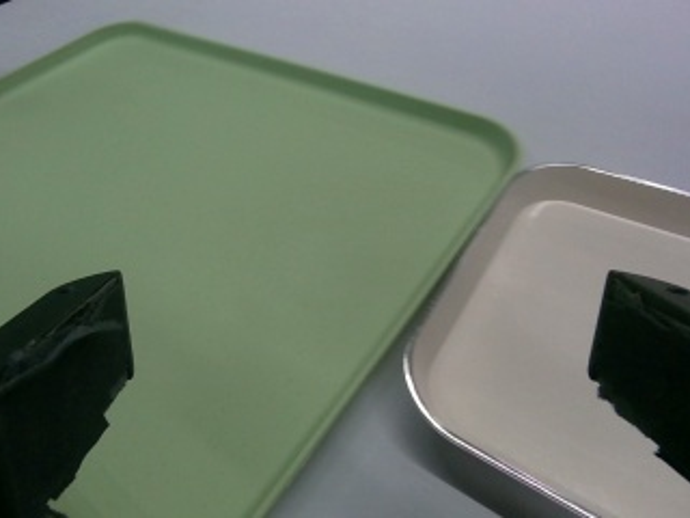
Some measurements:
**How far away from the viewer does the surface at (x=201, y=152) sit?**
11.3 in

**Compute the depth of the surface at (x=626, y=154) in camera coordinates.**
10.2 in

**Estimate the distance between the camera and the surface at (x=188, y=111).**
12.5 in

**Camera-to-surface at (x=468, y=229) range?**
8.8 in

